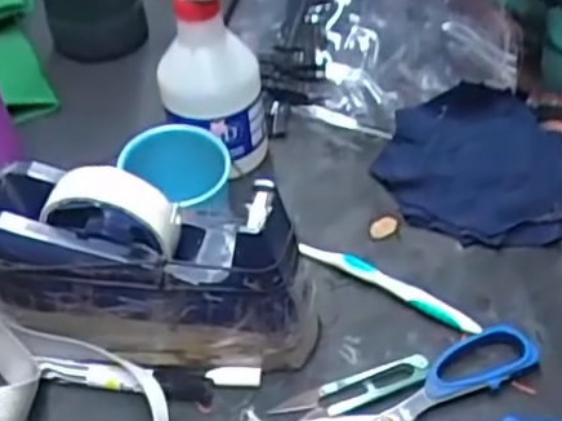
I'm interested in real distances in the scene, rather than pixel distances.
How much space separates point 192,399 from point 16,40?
1.536 ft

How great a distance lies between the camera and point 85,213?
0.446 meters

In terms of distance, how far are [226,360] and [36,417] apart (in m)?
0.122

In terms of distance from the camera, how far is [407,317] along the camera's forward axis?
506 mm

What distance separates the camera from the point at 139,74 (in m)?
0.791

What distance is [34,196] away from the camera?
18.85 inches

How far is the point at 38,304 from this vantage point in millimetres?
473

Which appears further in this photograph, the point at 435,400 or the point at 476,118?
the point at 476,118

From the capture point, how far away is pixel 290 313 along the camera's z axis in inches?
17.97

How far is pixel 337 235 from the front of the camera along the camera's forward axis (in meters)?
0.571

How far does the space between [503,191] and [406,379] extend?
0.190 m

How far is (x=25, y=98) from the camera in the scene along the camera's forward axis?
70.7 cm

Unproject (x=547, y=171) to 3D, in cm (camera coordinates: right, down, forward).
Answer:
(21.1, -3.1, 58.7)

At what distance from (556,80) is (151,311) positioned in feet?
2.544

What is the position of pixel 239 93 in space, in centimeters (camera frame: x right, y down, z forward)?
(-3.1, -8.6, 56.4)

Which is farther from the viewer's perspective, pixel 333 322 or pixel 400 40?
pixel 400 40

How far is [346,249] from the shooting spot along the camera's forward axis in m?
0.563

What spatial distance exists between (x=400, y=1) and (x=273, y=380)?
0.435 metres

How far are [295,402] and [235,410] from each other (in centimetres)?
3.8

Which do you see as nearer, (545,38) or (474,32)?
(474,32)

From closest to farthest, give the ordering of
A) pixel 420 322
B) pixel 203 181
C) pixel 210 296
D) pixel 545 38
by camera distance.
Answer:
pixel 210 296, pixel 420 322, pixel 203 181, pixel 545 38

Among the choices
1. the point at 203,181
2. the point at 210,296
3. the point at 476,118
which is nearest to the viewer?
the point at 210,296

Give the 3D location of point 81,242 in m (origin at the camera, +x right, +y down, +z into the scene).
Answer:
(-0.117, 0.019, 0.450)
